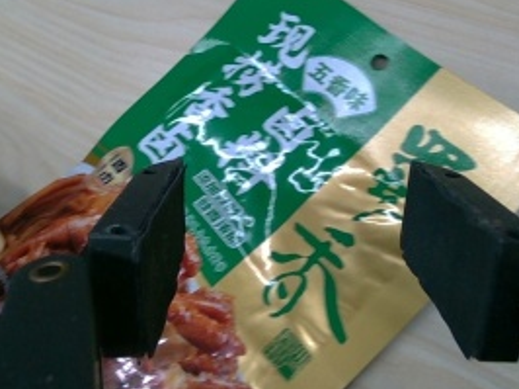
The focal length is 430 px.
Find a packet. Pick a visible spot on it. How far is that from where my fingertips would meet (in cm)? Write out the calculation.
Where the fingertips would meet: at (286, 183), depth: about 11.2 cm
Packet: at (301, 106), depth: about 19.2 cm
Forward = object depth - fingertip depth = 19.2 - 11.2 = 8.0 cm
Right of the fingertips: about 1.3 cm
Down from the fingertips: about -3.0 cm
Distance = sqrt(forward^2 + right^2 + down^2) = sqrt(8.0^2 + 1.3^2 + (-3.0)^2) = 8.6 cm
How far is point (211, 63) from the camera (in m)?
0.214
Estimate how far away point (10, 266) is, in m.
0.194
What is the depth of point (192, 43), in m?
0.233
